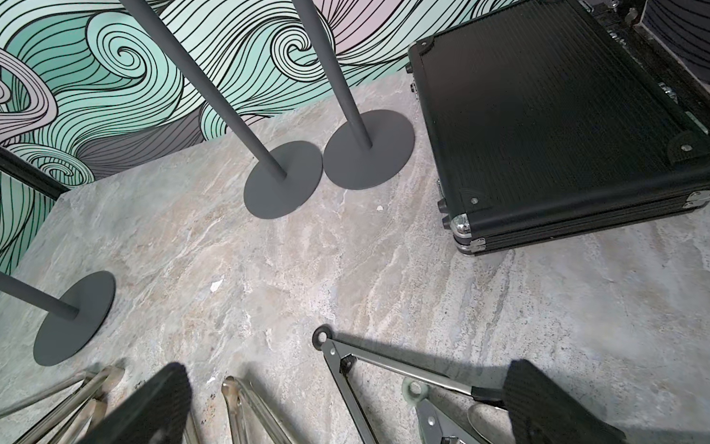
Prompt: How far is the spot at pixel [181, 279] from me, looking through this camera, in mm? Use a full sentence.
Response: In this image, the depth of the spot at pixel [181, 279] is roughly 468 mm.

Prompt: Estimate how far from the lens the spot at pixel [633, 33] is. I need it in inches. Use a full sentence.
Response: Measured from the camera, the spot at pixel [633, 33] is 18.6 in away.

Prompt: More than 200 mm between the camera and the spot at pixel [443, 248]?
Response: yes

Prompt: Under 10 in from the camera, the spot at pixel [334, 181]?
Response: no

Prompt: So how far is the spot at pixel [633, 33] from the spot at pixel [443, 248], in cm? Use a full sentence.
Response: The direct distance between the spot at pixel [633, 33] and the spot at pixel [443, 248] works out to 43.7 cm.

